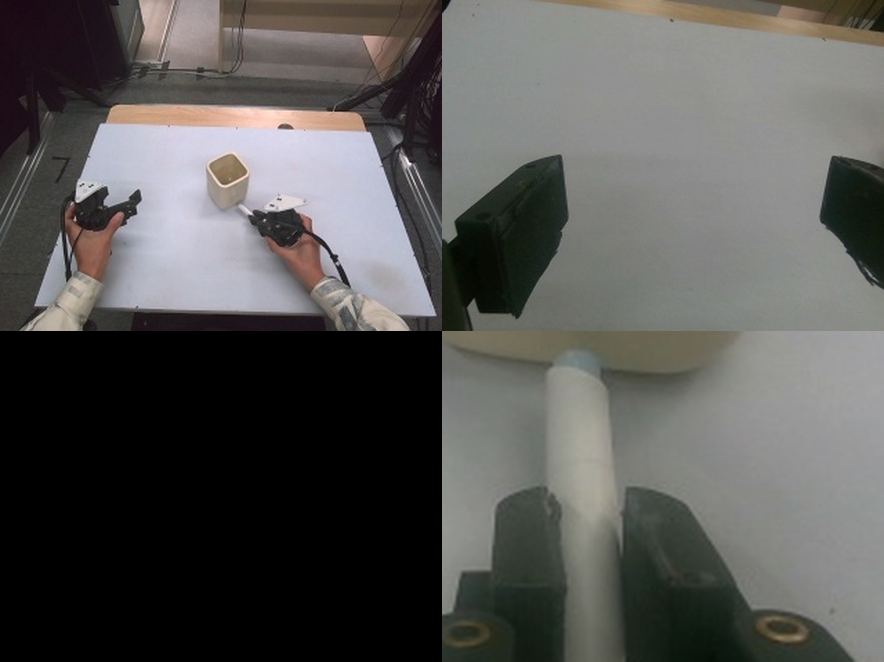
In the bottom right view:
Prompt: Would you say the spot at 648,599 is behind the thin white stick at 582,448, depth-wise, from the camera's view? True or false?
Response: false

Prompt: How far into the scene is the spot at 560,407, counting from the camera?
Response: approx. 4.6 inches

Prompt: distance camera the spot at 715,454
Response: approx. 5.5 inches

Prompt: Tell me which of the spot at 623,574 and the spot at 754,526 is more distant from the lens.
Response: the spot at 754,526

Prompt: I need to know: is the spot at 615,624 over 5 inches from the camera? True or false?
Response: false

Prompt: Estimate how far the thin white stick at 582,448 lies from the spot at 754,526 in the physical scene.
Response: approx. 1.7 inches

Prompt: Looking at this photo, what's the depth of the spot at 774,549?
Response: approx. 5.1 inches

Prompt: distance the spot at 774,549 and the spot at 623,574
Response: approx. 1.7 inches

